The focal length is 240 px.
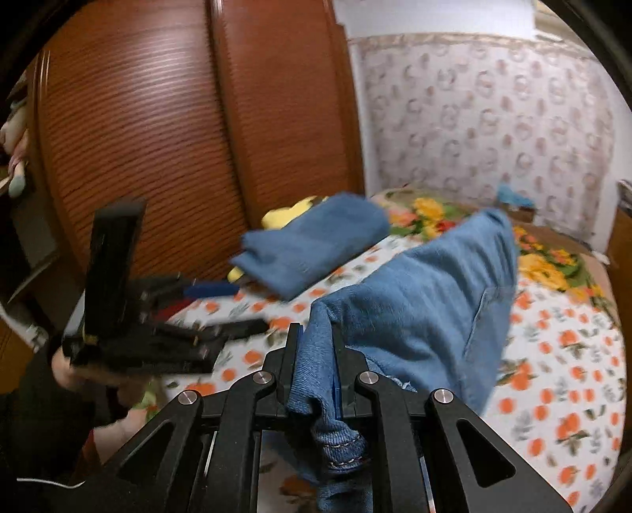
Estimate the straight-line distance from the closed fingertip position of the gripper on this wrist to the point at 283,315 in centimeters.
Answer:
23.8

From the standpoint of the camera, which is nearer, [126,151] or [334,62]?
[126,151]

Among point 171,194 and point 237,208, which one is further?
point 237,208

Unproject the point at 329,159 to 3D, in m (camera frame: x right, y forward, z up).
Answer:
(0.086, 1.175, 0.563)

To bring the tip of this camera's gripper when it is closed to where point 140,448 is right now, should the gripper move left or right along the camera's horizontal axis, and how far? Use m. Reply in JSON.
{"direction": "left", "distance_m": 0.051}

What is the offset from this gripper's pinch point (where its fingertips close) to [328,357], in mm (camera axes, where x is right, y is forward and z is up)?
(5, -30, 0)

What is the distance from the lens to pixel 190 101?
62.3 cm

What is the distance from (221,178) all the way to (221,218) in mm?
153

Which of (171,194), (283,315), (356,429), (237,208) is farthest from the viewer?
(237,208)

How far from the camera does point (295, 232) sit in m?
0.490

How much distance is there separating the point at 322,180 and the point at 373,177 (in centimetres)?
124.6

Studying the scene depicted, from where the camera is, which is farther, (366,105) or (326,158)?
(366,105)

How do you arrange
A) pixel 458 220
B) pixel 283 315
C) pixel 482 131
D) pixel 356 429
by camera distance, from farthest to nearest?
1. pixel 482 131
2. pixel 458 220
3. pixel 283 315
4. pixel 356 429

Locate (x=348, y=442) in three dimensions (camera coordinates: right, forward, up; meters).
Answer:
(0.012, 0.072, -0.060)

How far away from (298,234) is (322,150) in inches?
32.58

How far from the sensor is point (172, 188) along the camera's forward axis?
0.698 metres

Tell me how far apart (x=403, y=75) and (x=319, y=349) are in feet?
7.392

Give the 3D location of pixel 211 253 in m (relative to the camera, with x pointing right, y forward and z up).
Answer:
(-0.382, 0.888, 0.064)

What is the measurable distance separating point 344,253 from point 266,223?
44.1cm

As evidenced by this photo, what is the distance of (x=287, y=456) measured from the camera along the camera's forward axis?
0.185 meters

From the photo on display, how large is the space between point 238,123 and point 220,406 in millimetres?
937

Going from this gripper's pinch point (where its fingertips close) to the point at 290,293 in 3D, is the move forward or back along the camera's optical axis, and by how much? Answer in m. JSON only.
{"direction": "forward", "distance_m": 0.256}

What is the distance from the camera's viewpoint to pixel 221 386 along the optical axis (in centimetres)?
26.7

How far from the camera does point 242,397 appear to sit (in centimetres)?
7.2

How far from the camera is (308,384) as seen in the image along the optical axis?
0.082 metres

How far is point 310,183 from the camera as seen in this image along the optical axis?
1.131 metres

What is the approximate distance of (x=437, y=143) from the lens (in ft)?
5.377
